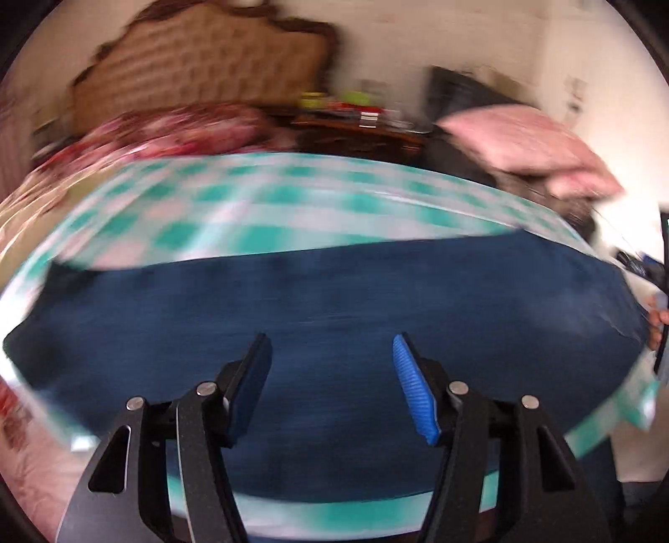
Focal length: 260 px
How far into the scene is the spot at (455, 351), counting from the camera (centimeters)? That's 17.5 centimeters.
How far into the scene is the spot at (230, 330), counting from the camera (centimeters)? That's 17.3 centimeters.
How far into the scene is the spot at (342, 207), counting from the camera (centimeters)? That's 34.7 centimeters.
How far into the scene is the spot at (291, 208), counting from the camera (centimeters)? That's 33.4 centimeters.
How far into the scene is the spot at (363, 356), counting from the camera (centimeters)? That's 16.8 centimeters.
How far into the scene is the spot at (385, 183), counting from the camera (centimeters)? That's 43.8 centimeters.
